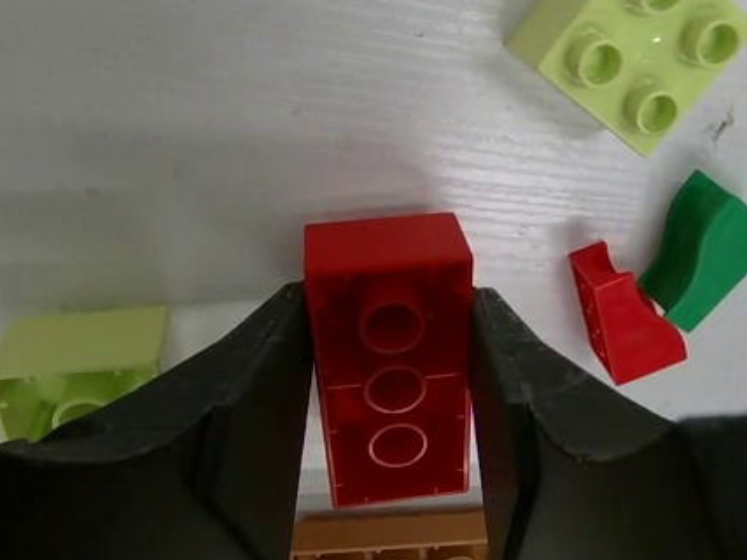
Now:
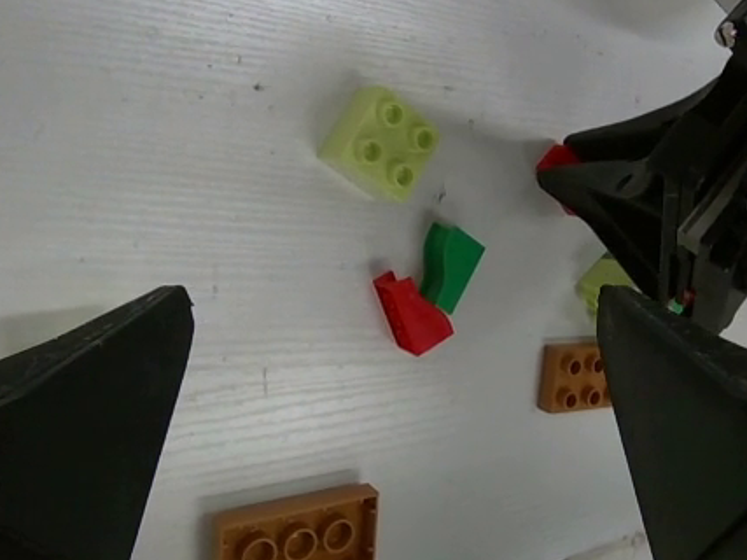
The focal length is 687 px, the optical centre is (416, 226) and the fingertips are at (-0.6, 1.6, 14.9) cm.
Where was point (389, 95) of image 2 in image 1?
out of view
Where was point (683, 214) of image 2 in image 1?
out of view
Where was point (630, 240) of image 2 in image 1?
out of view
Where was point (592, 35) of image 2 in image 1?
out of view
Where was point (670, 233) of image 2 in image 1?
out of view
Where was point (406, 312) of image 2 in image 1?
[614, 322]
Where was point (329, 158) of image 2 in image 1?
[523, 54]
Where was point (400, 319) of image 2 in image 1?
[601, 328]
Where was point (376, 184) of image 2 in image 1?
[602, 119]
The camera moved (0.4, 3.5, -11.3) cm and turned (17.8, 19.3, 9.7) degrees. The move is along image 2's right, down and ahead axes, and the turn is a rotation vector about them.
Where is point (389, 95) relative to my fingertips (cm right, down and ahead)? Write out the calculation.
In image 1: out of view, so can't triangulate
Depth: about 24.8 cm
Right of the camera = (x - centre x) * depth / focal length = (389 - 416) * 24.8 / 687 = -1.0 cm
Down from the camera = (y - centre y) * depth / focal length = (95 - 226) * 24.8 / 687 = -4.7 cm
Offset = (right, down, depth) - fingertips = (-1.0, -4.7, 24.8) - (-0.6, 1.6, 14.9) = (-0.4, -6.3, 9.9) cm
Would the fingertips close on that exact spot? no
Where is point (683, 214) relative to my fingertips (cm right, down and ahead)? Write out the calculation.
In image 1: out of view, so can't triangulate
Depth: about 20.0 cm
Right of the camera = (x - centre x) * depth / focal length = (683 - 416) * 20.0 / 687 = 7.8 cm
Down from the camera = (y - centre y) * depth / focal length = (214 - 226) * 20.0 / 687 = -0.3 cm
Offset = (right, down, depth) - fingertips = (7.8, -0.3, 20.0) - (-0.6, 1.6, 14.9) = (8.4, -1.9, 5.1) cm
Would the fingertips close on that exact spot? no
